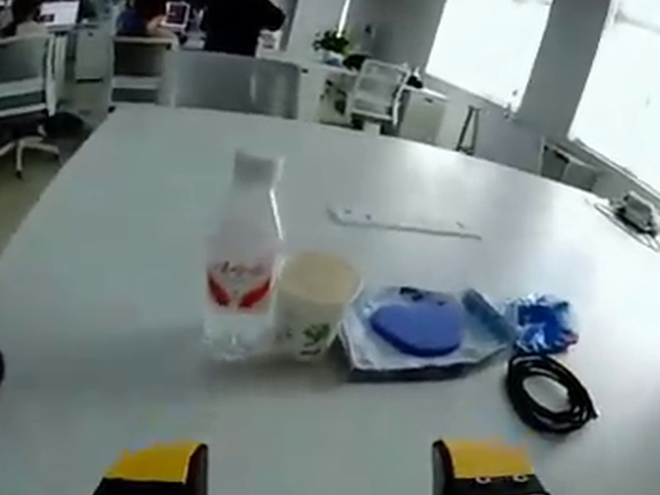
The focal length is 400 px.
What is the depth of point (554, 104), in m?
2.54
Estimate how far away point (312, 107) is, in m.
3.21
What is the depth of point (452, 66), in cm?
372.7
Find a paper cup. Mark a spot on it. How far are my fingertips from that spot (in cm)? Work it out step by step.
Where the fingertips would meet: pixel (314, 425), depth ≈ 12.4 cm
Paper cup: pixel (319, 284), depth ≈ 31.8 cm
Ahead = object depth - fingertip depth = 31.8 - 12.4 = 19.4 cm
Right of the fingertips ≈ 0.1 cm
Down from the fingertips ≈ -4.2 cm
Distance = √(ahead² + right² + down²) = √(19.4² + 0.1² + (-4.2)²) = 19.8 cm
